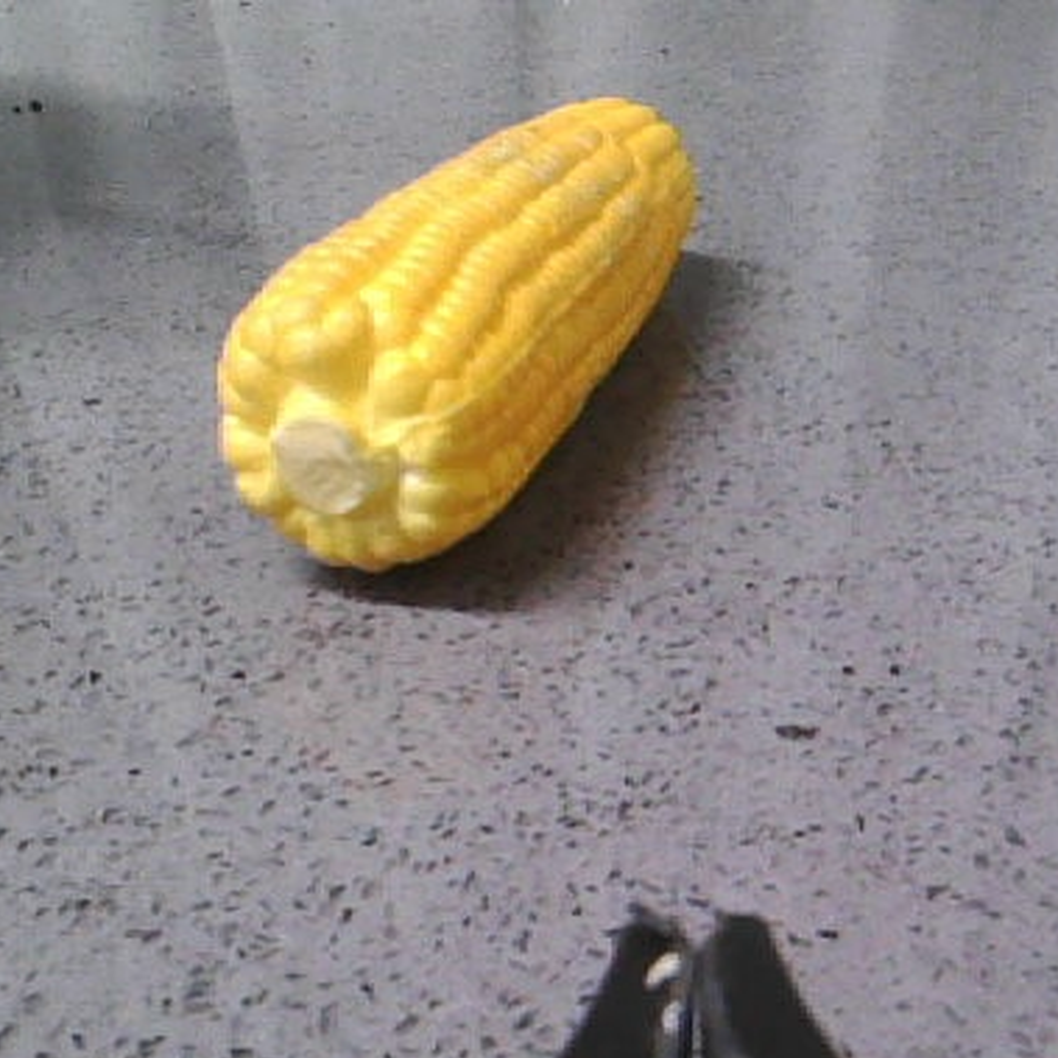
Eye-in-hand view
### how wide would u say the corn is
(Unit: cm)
4.7 cm.

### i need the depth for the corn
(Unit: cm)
20.1 cm.

